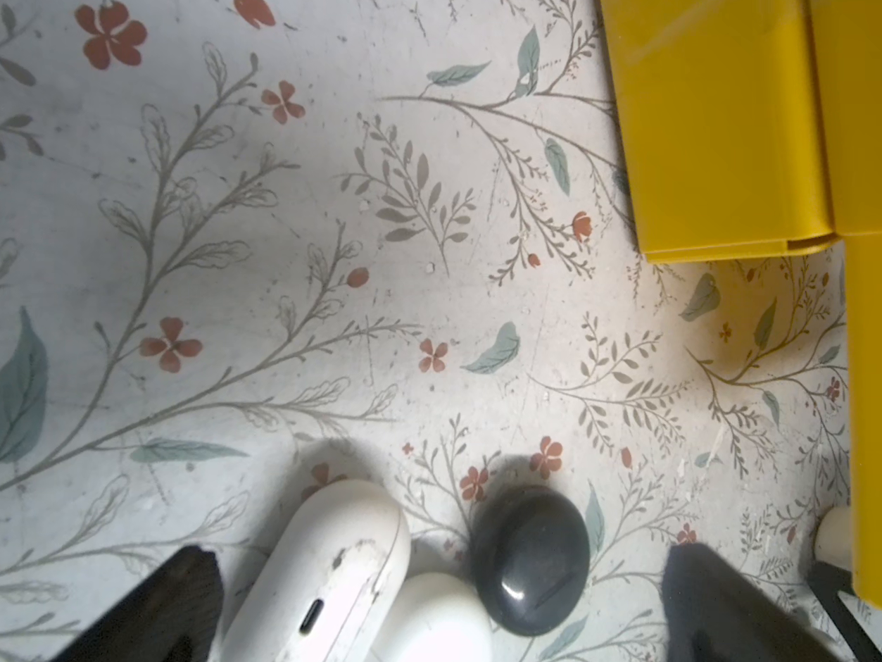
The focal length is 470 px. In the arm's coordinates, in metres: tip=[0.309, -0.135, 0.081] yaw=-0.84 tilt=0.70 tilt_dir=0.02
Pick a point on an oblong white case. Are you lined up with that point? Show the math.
Oblong white case: at (317, 595)
Where the gripper would land if lowered vertically: (351, 489)
Error right in the image ≈ -0.011 m
Error up in the image ≈ -0.023 m
Image right, in the arm's axes = (cos(yaw), sin(yaw)) = (cos(-0.84), sin(-0.84)) = (0.667, -0.745)
Image up, in the arm's axes = (-sin(yaw), cos(yaw)) = (0.745, 0.667)
Move = error right × image right + error up × image up = -0.011 × (0.667, -0.745) + (-0.023) × (0.745, 0.667) = (-0.024, -0.007) m
Target = tip + move = (0.309, -0.135) + (-0.024, -0.007) = (0.285, -0.142) m
Distance to move = √((-0.024)² + (-0.007)²) = 0.025 m
Lined up (within 0.02 m)? 0.025 ≥ 0.02, so no
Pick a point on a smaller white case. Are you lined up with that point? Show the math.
Smaller white case: at (428, 647)
Where the gripper would land if lowered vertically: (351, 489)
Error right in the image ≈ 0.025 m
Error up in the image ≈ -0.049 m
Image right, in the arm's axes = (cos(yaw), sin(yaw)) = (cos(-0.84), sin(-0.84)) = (0.667, -0.745)
Image up, in the arm's axes = (-sin(yaw), cos(yaw)) = (0.745, 0.667)
Move = error right × image right + error up × image up = 0.025 × (0.667, -0.745) + (-0.049) × (0.745, 0.667) = (-0.020, -0.051) m
Target = tip + move = (0.309, -0.135) + (-0.020, -0.051) = (0.289, -0.186) m
Distance to move = √((-0.020)² + (-0.051)²) = 0.055 m
Lined up (within 0.02 m)? 0.055 ≥ 0.02, so no
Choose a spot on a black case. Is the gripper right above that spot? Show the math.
Black case: at (528, 558)
Where the gripper would land if lowered vertically: (351, 489)
Error right in the image ≈ 0.065 m
Error up in the image ≈ -0.033 m
Image right, in the arm's axes = (cos(yaw), sin(yaw)) = (cos(-0.84), sin(-0.84)) = (0.667, -0.745)
Image up, in the arm's axes = (-sin(yaw), cos(yaw)) = (0.745, 0.667)
Move = error right × image right + error up × image up = 0.065 × (0.667, -0.745) + (-0.033) × (0.745, 0.667) = (0.019, -0.070) m
Target = tip + move = (0.309, -0.135) + (0.019, -0.070) = (0.328, -0.205) m
Distance to move = √(0.019² + (-0.070)²) = 0.073 m
Lined up (within 0.02 m)? 0.073 ≥ 0.02, so no
